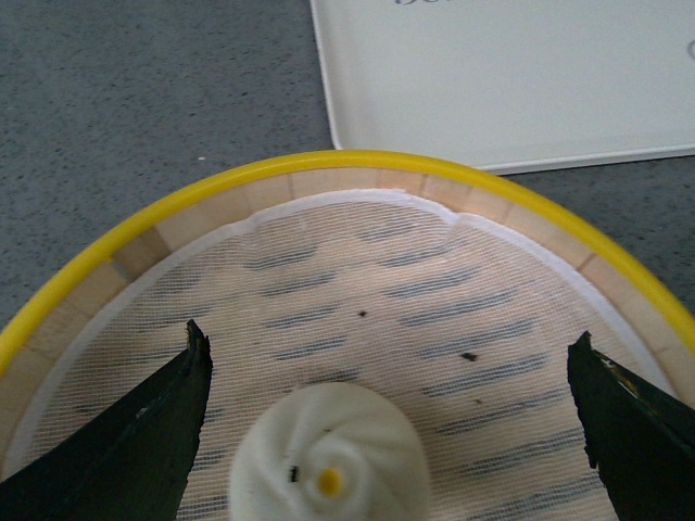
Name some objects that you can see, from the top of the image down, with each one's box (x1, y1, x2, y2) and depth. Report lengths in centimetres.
- white tray: [312, 0, 695, 174]; 27.8 cm
- round bamboo steamer: [0, 151, 695, 465]; 13.0 cm

